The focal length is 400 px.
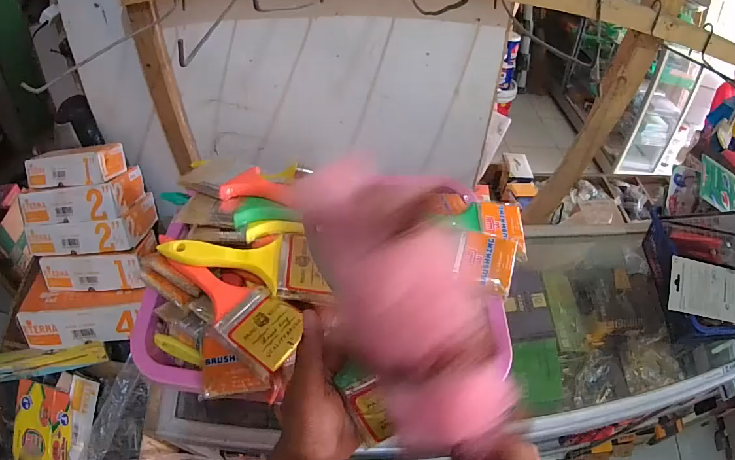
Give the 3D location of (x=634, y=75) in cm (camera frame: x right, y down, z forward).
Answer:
(42.8, -24.4, 50.6)

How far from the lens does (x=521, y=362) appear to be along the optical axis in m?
0.669

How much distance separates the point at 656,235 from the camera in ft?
1.974

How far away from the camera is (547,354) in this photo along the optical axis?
676 millimetres

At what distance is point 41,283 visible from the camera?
555 millimetres

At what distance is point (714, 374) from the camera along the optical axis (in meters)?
0.476

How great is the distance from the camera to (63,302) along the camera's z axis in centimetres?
52.1

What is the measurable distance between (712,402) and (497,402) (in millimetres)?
1385

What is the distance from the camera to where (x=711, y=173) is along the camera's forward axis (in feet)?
1.627

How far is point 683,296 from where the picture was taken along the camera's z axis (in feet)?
1.555

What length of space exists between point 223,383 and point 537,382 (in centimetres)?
56.8

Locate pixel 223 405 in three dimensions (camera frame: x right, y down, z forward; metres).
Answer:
(-0.194, 0.237, 0.482)

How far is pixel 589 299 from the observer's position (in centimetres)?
76.3

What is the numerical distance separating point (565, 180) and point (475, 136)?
0.214m

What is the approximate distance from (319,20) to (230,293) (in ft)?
1.198

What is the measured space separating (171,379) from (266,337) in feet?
0.438

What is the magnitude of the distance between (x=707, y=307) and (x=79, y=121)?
3.739 feet

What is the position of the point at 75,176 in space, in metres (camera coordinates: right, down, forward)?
(-0.483, -0.082, 0.532)
